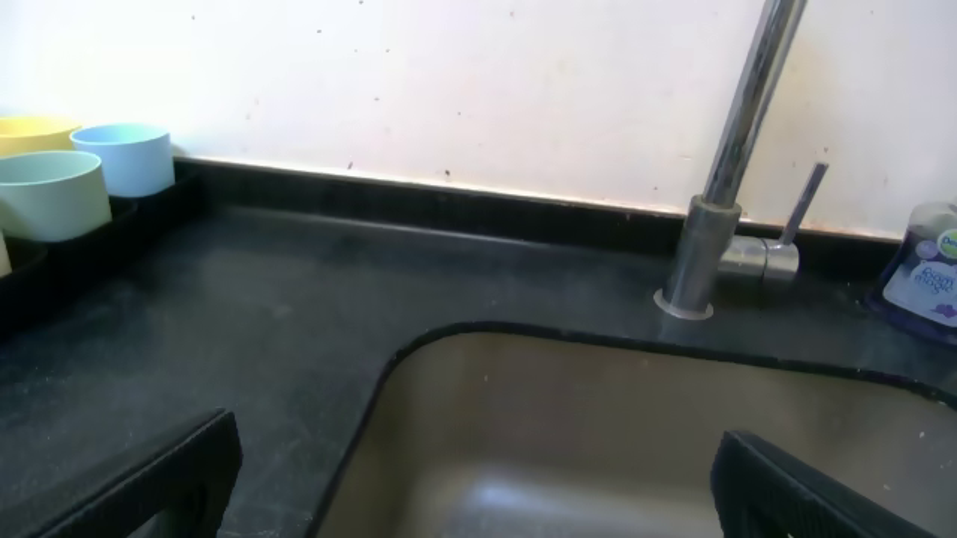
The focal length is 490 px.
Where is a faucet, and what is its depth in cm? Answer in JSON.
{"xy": [715, 251], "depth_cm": 37.7}
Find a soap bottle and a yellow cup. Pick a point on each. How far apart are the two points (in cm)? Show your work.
Soap bottle: pixel (912, 298), depth ≈ 41.0 cm
Yellow cup: pixel (32, 133), depth ≈ 43.2 cm
Difference in the image plane ≈ 77.6 cm
Depth difference = 43.2 − 41.0 = 2.2 cm
Total distance = √(difference in the image plane² + depth difference²) = √(77.6² + 2.2²) = 77.6 cm
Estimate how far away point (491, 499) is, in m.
0.266
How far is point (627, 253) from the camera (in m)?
0.483
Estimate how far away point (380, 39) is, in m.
0.431
